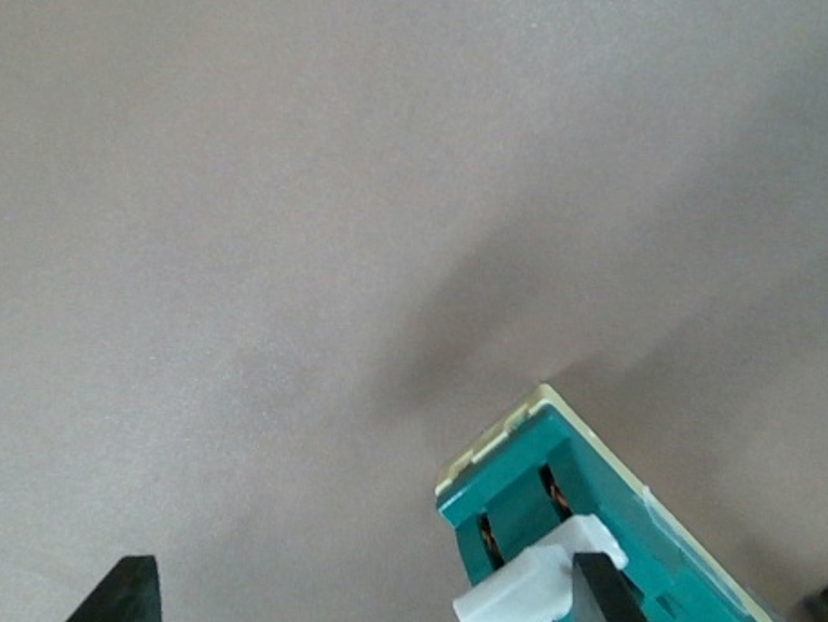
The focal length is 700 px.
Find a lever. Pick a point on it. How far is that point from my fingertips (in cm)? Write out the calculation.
Where the fingertips would meet: at (365, 564), depth ≈ 16.4 cm
Lever: at (515, 593), depth ≈ 16.0 cm
Ahead = object depth − fingertip depth = 16.0 − 16.4 = -0.4 cm
Right of the fingertips ≈ 3.4 cm
Down from the fingertips ≈ 0.5 cm
Straight-line distance = √(ahead² + right² + down²) = √((-0.4)² + 3.4² + 0.5²) = 3.5 cm
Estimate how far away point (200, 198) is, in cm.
21.5
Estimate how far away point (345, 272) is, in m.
0.212
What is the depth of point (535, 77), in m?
0.193
